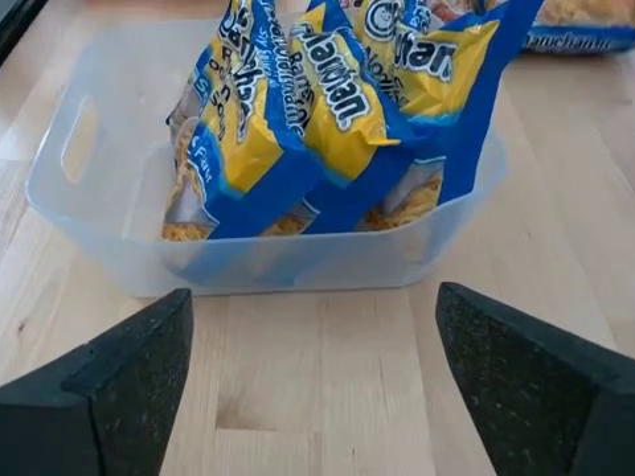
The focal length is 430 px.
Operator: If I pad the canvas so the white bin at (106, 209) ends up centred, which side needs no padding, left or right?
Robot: right
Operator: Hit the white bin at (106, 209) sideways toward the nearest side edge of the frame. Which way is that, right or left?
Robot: left
